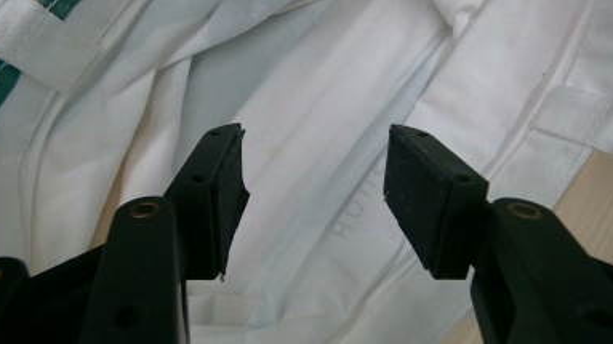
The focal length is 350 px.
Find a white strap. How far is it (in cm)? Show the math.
Pixel: (23, 36)
Endpoints: (19, 68), (53, 14)
Size in pixels = √((53 − 19)² + (68 − 14)²) = 64 px
True size ≈ 2.3 cm
Distance = focal length × true size / size in pixels = 350 × 2.3 / 64 = 12.6 cm
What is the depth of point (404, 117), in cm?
18.7
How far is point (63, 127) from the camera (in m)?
0.154
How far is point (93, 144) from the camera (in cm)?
16.2
